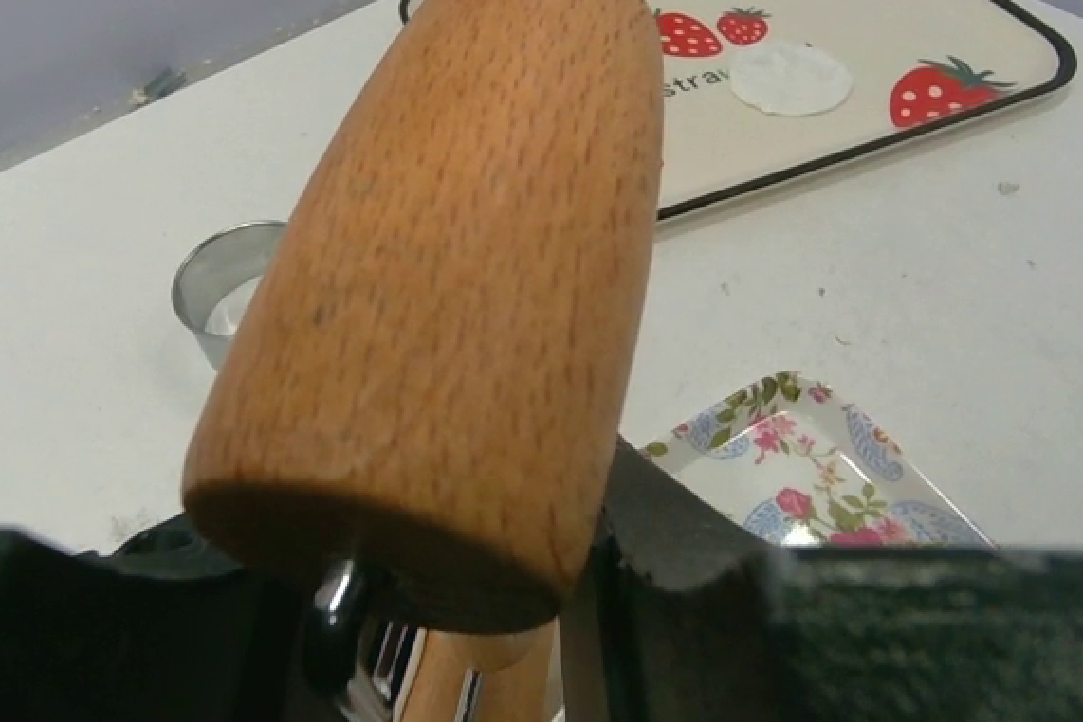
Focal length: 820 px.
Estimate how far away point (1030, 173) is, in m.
0.436
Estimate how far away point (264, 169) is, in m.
0.465
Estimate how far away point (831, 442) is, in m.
0.340
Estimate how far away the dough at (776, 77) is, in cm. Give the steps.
True size ≈ 7.2 cm
Edge pixels: (730, 73), (853, 84)
Size in pixels = √((853 − 730)² + (84 − 73)²) = 123 px
Distance from the camera = focal length × true size ÷ size in pixels = 820 × 7.2 ÷ 123 = 48.0 cm
